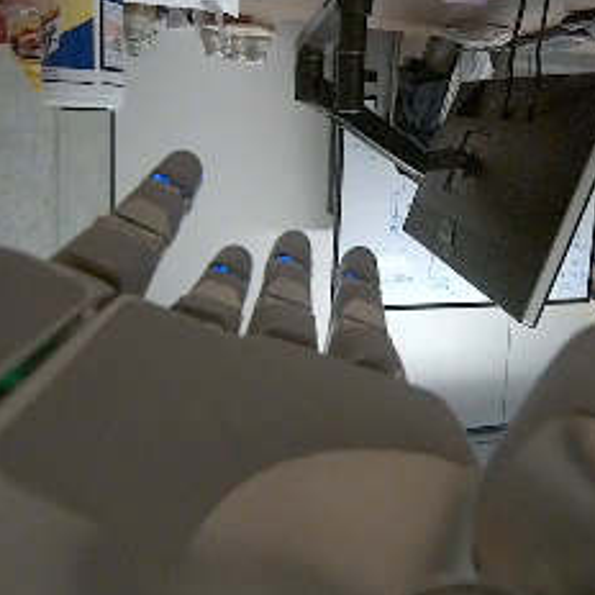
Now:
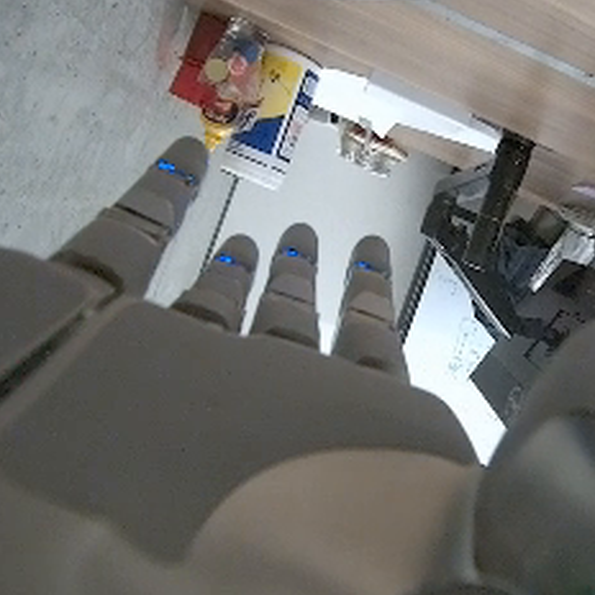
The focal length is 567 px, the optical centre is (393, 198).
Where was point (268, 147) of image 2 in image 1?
[88, 61]
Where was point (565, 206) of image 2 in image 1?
[448, 26]
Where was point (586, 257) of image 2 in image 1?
[486, 74]
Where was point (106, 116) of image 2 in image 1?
out of view
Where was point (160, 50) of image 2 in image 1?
out of view
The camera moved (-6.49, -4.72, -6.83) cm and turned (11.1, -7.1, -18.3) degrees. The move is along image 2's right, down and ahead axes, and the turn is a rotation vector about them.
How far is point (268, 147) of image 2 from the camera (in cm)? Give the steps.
Same point in image 1: (88, 61)
Lens distortion: small, but non-square pixels can throw off triangulation
Estimated depth ≈ 91.2 cm
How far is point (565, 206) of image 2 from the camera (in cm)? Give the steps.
Same point in image 1: (448, 26)
Lens distortion: small, but non-square pixels can throw off triangulation
Estimated depth ≈ 136.7 cm
